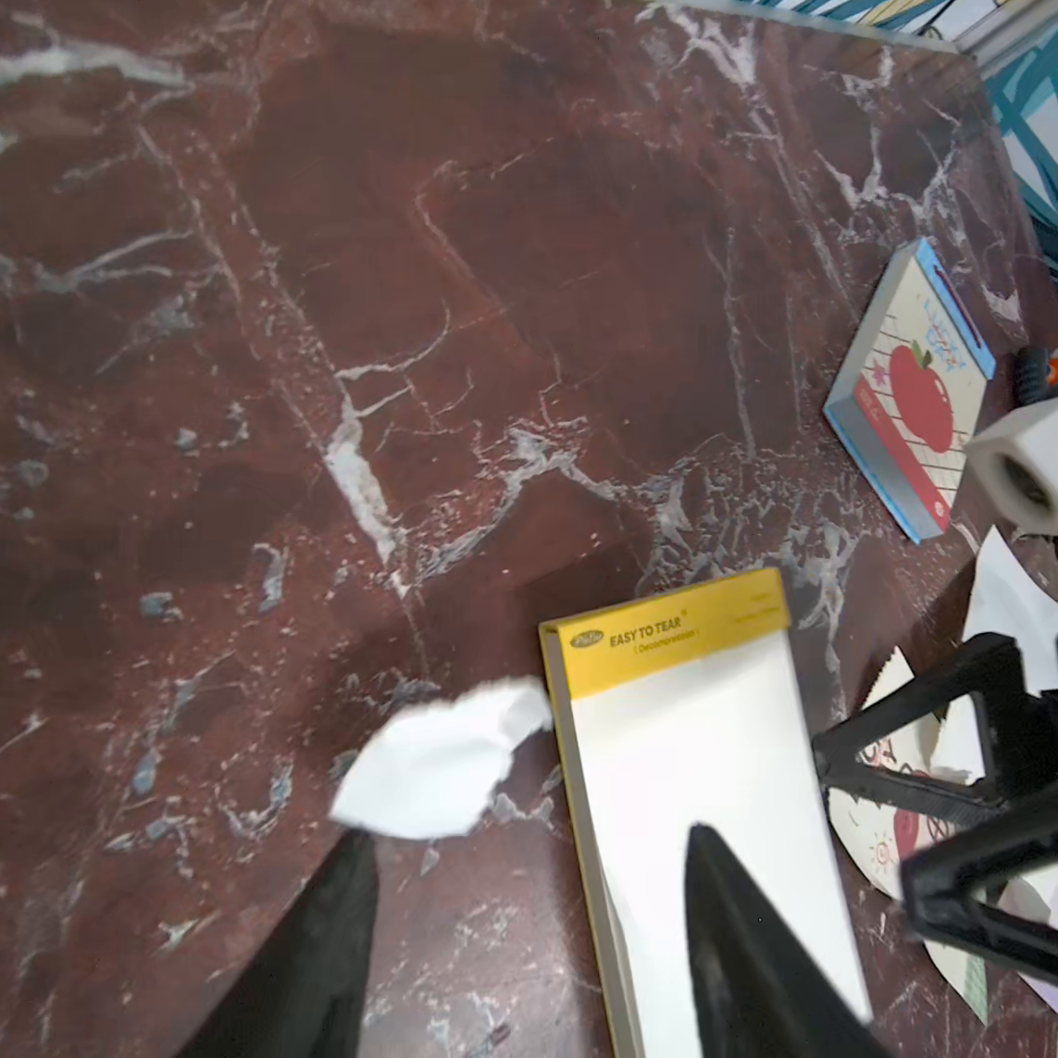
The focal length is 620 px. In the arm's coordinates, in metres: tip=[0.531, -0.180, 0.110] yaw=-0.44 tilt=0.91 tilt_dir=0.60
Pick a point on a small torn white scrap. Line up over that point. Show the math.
Small torn white scrap: at (439, 765)
Where the gripper would land: (358, 787)
Gap right in the picture ≈ 0.022 m
Gap up in the picture ≈ 0.004 m
Picture right, in the arm's axes = (cos(yaw), sin(yaw)) = (cos(-0.44), sin(-0.44)) = (0.905, -0.426)
Picture up, in the arm's axes = (-sin(yaw), cos(yaw)) = (0.426, 0.905)
Move = gap right × picture right + gap up × picture up = 0.022 × (0.905, -0.426) + 0.004 × (0.426, 0.905) = (0.022, -0.006) m
Target = tip + move = (0.531, -0.180) + (0.022, -0.006) = (0.553, -0.186) m
Distance to move = √(0.022² + (-0.006)²) = 0.023 m
Lined up before moving (within 0.02 m)? 0.023 ≥ 0.02, so no
